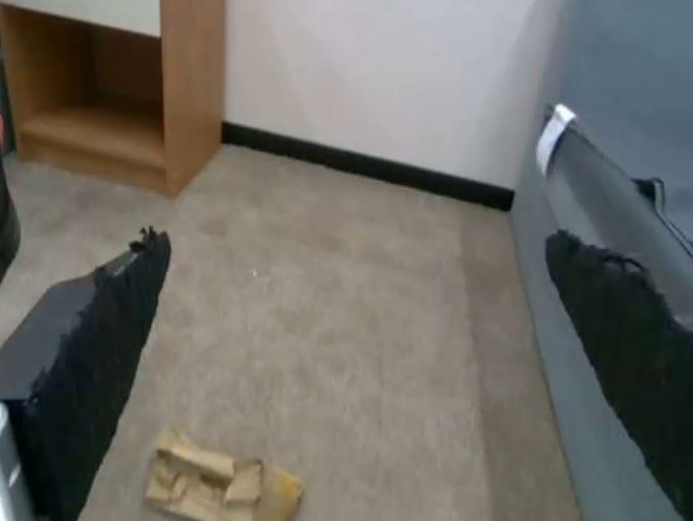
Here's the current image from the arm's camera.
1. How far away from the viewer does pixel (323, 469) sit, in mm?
621
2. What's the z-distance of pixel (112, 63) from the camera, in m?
1.273
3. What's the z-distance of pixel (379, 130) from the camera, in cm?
127.0
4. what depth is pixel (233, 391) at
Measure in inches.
27.1
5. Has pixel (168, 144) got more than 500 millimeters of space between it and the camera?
yes
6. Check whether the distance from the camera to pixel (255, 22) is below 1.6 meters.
yes
